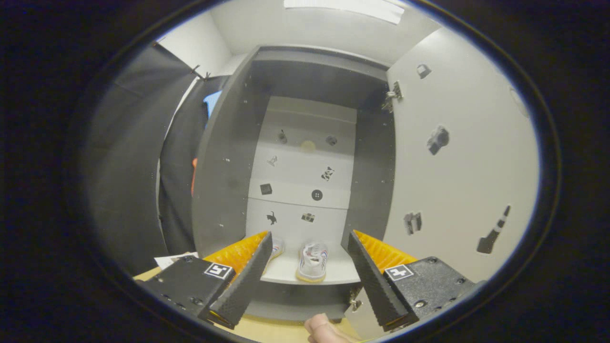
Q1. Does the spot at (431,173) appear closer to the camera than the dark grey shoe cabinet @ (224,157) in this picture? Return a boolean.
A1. true

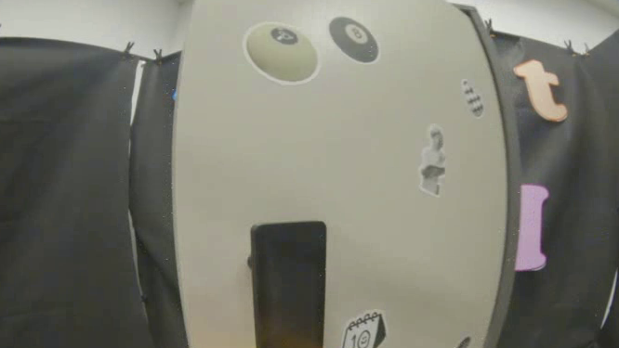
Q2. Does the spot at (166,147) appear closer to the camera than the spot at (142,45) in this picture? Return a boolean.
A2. true

